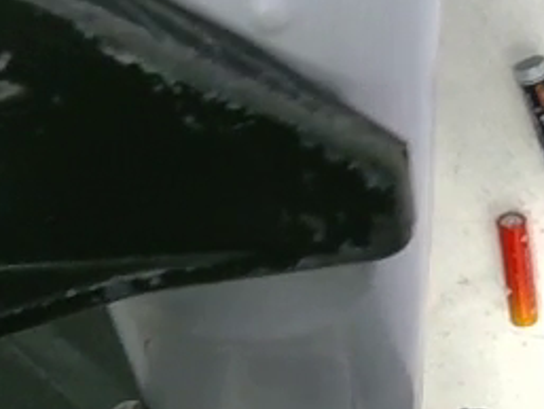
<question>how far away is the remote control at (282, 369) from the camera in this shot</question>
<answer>The camera is 4.2 in from the remote control at (282, 369).</answer>
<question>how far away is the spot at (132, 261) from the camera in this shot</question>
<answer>The camera is 3.2 in from the spot at (132, 261).</answer>
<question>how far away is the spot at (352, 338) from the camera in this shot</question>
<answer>The camera is 4.1 in from the spot at (352, 338).</answer>
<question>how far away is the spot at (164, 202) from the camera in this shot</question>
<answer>The camera is 3.0 in from the spot at (164, 202).</answer>
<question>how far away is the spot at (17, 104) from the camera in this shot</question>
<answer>The camera is 2.8 in from the spot at (17, 104).</answer>
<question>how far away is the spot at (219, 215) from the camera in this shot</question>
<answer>The camera is 3.0 in from the spot at (219, 215).</answer>
